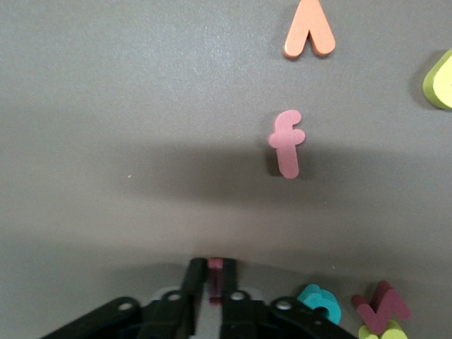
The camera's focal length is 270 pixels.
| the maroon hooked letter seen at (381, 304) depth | 5.9 inches |
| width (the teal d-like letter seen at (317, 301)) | 0.4 inches |
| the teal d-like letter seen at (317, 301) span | 0.9 inches |
